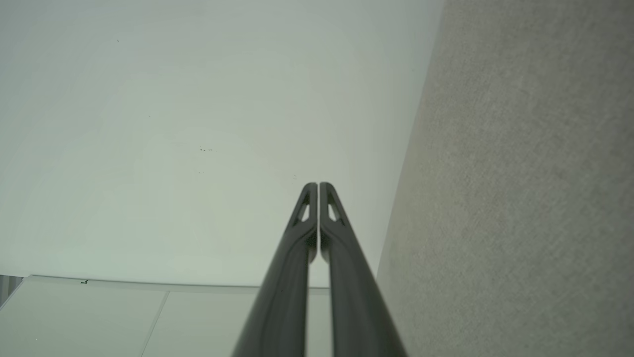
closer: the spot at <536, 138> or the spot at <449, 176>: The spot at <536, 138>
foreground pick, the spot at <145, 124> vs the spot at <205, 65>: The spot at <205, 65>
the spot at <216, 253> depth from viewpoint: 93.2cm
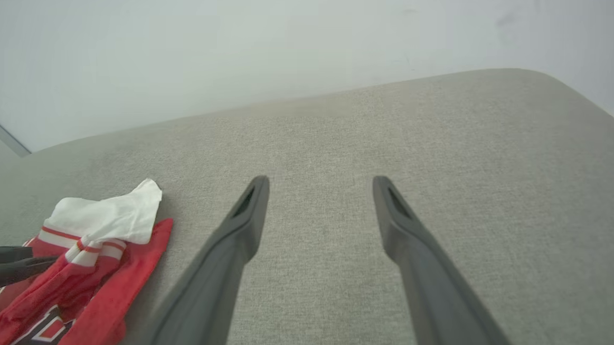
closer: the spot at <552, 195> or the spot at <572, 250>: The spot at <572, 250>
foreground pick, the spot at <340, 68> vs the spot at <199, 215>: The spot at <199, 215>
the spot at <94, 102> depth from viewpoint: 69.2cm
